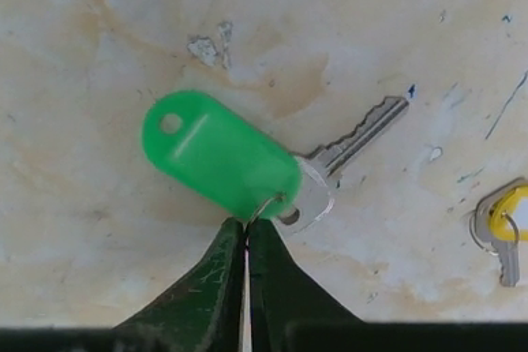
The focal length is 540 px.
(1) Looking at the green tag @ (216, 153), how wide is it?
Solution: approx. 22mm
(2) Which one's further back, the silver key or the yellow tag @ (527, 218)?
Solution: the yellow tag
